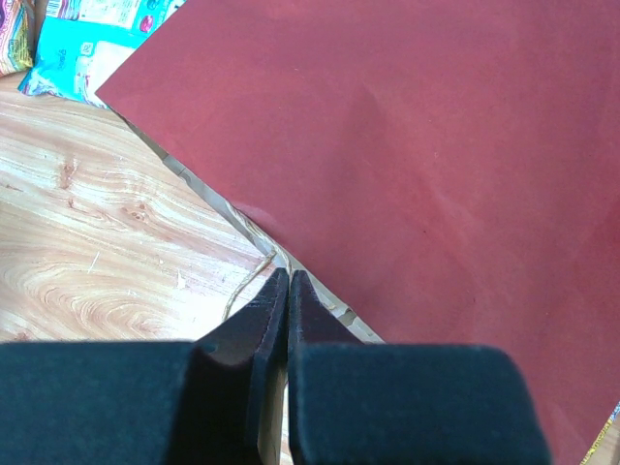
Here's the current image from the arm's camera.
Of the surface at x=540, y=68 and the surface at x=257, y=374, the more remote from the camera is the surface at x=540, y=68.
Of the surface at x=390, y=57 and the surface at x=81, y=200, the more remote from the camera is the surface at x=81, y=200.
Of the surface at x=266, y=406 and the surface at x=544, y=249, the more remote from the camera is the surface at x=544, y=249.
